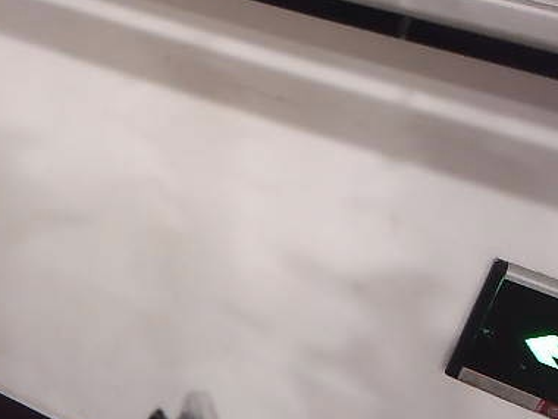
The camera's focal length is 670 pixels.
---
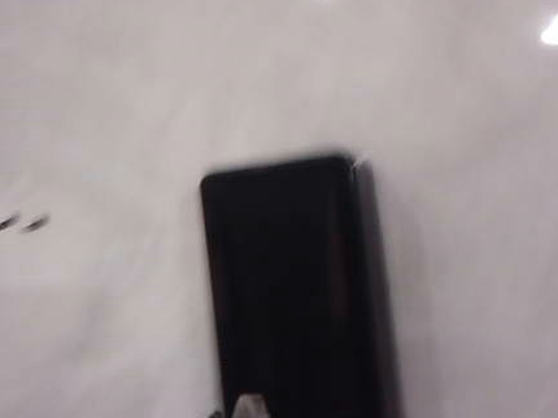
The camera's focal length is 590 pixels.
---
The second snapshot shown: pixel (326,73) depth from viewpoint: 18.3 cm.
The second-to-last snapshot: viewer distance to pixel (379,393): 79.8 cm.
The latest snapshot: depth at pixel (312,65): 18.5 cm.
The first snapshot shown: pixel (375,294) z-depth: 74.6 cm.
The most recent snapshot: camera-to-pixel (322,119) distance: 18.4 cm.
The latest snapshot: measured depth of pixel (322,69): 18.4 cm.
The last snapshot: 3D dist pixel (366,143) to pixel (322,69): 2.7 cm.
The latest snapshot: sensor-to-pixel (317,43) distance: 18.4 cm.
